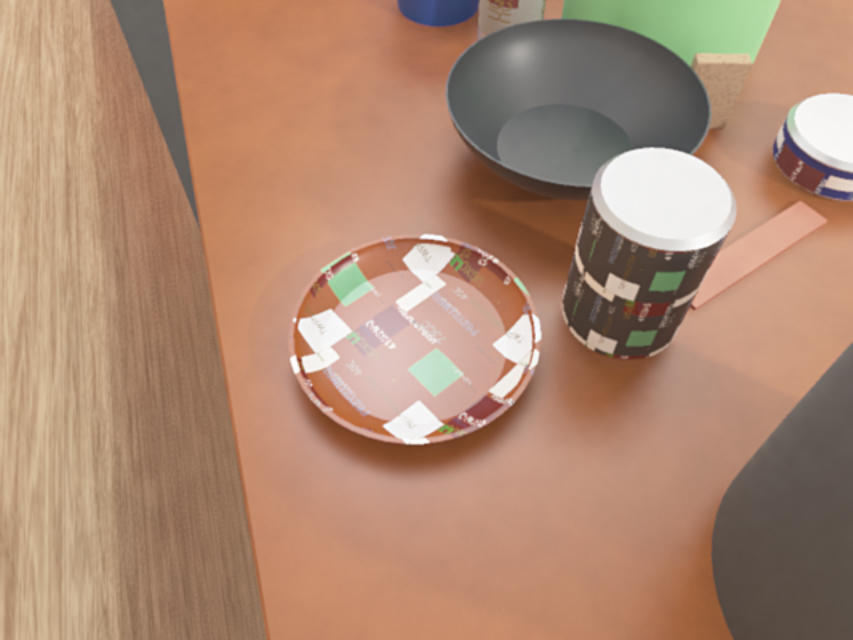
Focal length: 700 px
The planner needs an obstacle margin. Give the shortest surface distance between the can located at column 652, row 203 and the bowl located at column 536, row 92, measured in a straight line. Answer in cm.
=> Approx. 2.2 cm
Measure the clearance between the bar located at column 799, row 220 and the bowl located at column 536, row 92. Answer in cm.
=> Approx. 6.3 cm
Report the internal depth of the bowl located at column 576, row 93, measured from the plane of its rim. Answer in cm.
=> Approx. 4.9 cm
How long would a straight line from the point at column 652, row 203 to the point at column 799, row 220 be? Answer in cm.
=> Approx. 20.2 cm
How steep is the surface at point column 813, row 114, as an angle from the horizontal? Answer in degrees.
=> Approx. 0 degrees
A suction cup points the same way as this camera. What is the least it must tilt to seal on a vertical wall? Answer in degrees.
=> Approx. 55 degrees
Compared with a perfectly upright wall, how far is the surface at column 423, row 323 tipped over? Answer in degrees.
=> Approx. 90 degrees
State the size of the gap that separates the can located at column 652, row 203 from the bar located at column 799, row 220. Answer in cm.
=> Approx. 0.6 cm
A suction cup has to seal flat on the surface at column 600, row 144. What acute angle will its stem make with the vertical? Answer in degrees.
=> Approx. 0 degrees
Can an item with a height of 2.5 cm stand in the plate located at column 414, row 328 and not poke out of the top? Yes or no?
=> No
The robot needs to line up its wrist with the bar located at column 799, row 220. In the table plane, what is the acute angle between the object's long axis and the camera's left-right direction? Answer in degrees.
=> Approx. 35 degrees
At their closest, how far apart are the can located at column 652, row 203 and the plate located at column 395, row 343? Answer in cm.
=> Approx. 2.0 cm
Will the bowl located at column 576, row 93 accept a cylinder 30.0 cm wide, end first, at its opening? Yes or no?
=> No
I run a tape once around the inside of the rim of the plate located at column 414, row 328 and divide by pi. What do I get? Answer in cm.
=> Approx. 14.6 cm
